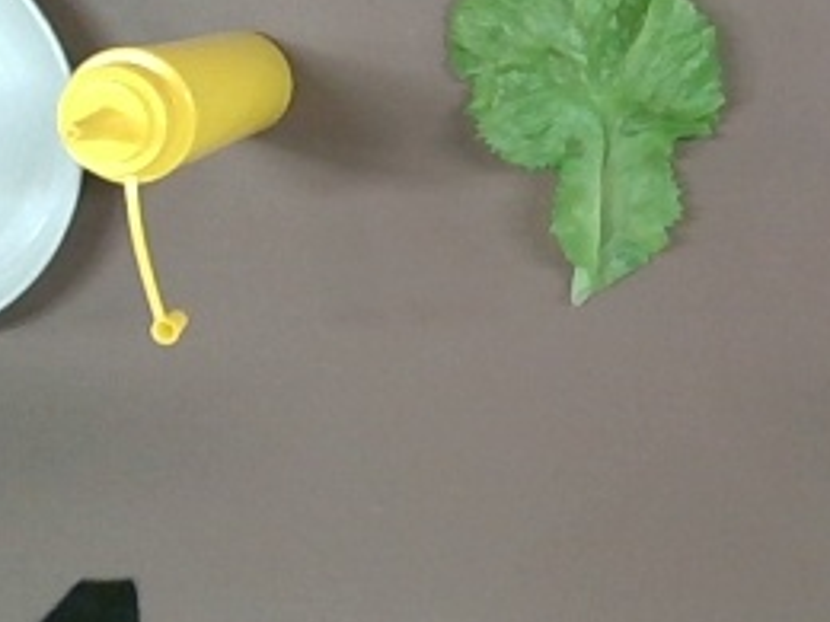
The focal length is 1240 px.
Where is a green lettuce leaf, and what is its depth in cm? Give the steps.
Position in the image: (582, 52)
Opposite edges: (497, 148), (717, 38)
Apparent size = √((717 − 497)² + (148 − 38)²) = 246 px
Actual size ≈ 10.7 cm
Distance from the camera = focal length × actual size ÷ apparent size = 1240 × 10.7 ÷ 246 = 53.9 cm
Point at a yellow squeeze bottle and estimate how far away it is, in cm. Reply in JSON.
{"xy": [145, 113], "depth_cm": 41.7}
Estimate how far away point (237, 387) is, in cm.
59.0
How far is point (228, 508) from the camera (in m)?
0.601
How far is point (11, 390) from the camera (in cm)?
59.5
